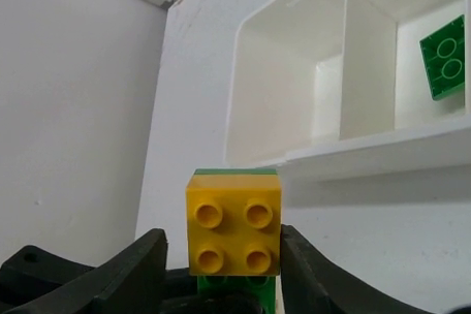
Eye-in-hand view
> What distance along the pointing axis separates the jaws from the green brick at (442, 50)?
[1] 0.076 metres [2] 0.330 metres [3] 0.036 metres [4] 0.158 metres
[4] 0.158 metres
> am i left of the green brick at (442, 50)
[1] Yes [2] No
[1] Yes
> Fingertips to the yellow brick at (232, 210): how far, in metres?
0.016 metres
